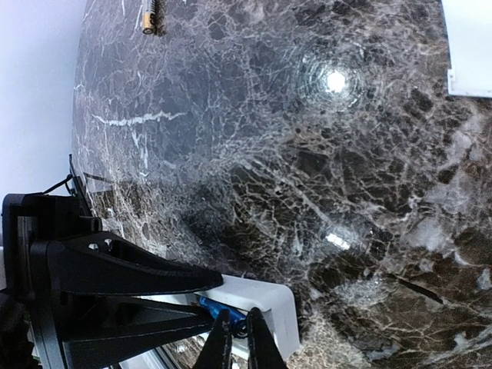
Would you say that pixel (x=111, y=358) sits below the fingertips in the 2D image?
Yes.
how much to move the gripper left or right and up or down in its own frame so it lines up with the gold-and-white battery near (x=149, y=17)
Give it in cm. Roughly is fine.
To center the gold-and-white battery near (x=149, y=17) on the tool axis, the gripper moves 7 cm to the left and 13 cm up.
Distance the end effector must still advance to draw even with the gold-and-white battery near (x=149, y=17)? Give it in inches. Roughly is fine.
6 in or so.
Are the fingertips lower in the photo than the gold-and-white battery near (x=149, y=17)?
Yes.
